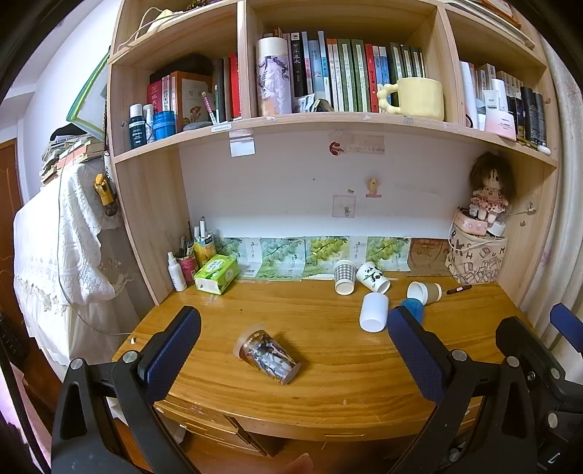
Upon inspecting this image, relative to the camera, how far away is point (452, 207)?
23.40 inches

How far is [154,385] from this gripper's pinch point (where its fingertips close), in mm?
90

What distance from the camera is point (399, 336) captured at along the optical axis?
0.295 feet

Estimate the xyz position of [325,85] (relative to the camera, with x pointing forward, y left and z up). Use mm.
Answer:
(388, -71, 334)

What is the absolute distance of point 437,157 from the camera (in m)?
0.542

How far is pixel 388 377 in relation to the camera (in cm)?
34.6

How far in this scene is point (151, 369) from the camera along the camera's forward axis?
6.0 cm

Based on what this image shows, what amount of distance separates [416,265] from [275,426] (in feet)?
2.133

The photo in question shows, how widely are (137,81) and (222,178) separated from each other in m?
0.435

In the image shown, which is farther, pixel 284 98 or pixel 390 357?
pixel 390 357

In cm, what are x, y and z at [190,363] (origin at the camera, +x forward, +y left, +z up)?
(40.1, 22.2, -26.4)

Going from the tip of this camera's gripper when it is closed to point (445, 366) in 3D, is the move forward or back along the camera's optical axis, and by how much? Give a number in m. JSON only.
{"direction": "back", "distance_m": 0.074}

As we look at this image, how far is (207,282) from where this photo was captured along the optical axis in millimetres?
615

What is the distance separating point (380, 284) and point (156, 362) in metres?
0.570

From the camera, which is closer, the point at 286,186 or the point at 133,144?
the point at 133,144

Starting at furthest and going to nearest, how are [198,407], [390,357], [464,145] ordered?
[464,145] → [390,357] → [198,407]

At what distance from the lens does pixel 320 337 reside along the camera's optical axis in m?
0.466

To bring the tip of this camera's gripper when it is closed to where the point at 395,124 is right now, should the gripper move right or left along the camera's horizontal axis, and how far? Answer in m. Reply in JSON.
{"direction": "right", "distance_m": 0.169}

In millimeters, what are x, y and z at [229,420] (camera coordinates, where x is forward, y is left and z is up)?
(369, 140, -397)

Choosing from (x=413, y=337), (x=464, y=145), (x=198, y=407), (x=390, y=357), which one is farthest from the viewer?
(x=464, y=145)

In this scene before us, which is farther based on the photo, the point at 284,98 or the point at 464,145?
the point at 464,145

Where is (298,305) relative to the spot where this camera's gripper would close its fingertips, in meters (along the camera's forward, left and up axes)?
(0.441, -0.017, -0.128)

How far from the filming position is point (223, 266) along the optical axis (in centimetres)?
65.4

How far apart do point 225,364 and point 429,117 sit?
2.017 feet

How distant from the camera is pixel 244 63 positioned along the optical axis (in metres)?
0.287

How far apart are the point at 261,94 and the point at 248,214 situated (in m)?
0.437

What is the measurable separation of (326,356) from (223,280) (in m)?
0.371
